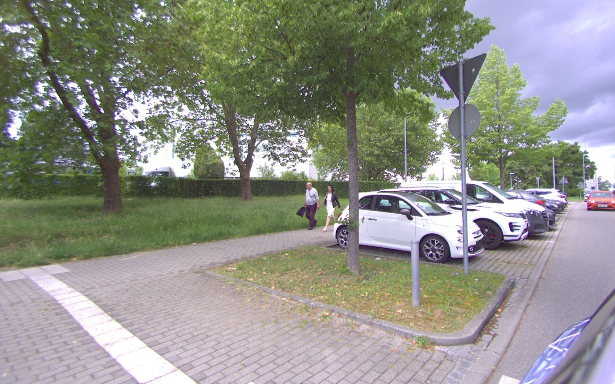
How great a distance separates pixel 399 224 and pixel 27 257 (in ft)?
25.8

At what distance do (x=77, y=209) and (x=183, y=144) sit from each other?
957cm

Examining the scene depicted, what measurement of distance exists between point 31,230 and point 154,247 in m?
3.31

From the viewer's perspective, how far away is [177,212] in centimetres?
1228

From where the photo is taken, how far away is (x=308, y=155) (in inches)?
1081

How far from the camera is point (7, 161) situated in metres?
11.2

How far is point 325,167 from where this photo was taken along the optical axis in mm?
49817

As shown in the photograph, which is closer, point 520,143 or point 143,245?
point 143,245

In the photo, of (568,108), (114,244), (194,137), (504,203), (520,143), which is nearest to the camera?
(114,244)

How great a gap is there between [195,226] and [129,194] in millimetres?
11692

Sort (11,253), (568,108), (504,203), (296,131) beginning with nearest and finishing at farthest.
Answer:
(11,253) < (504,203) < (568,108) < (296,131)

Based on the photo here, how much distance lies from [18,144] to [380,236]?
12.9 meters

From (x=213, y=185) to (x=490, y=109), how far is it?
1976 centimetres

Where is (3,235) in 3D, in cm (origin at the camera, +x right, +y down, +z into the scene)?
(-737, 111, 782)

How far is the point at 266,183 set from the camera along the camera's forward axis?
26.8m

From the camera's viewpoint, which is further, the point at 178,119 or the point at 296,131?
the point at 296,131

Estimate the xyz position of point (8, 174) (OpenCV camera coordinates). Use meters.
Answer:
(-10.06, -0.44, 10.84)

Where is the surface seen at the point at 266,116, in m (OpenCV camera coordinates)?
(-0.71, -1.35, 6.22)

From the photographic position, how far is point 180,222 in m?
10.9

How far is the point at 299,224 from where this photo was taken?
1230cm

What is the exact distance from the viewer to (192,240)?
8.92 metres

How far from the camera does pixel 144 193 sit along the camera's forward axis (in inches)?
782

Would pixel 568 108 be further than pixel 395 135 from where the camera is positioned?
No
